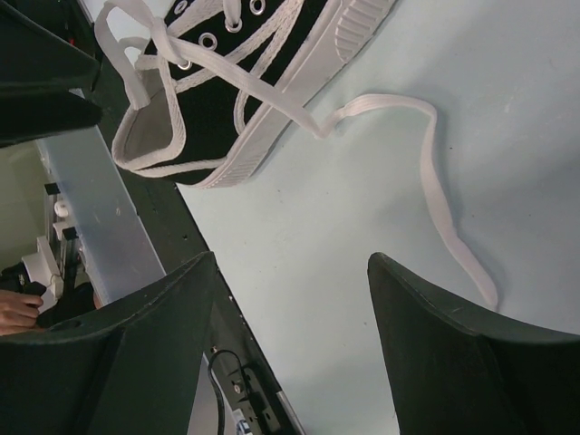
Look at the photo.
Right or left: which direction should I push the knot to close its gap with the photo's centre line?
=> right
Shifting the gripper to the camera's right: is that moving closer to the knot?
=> no
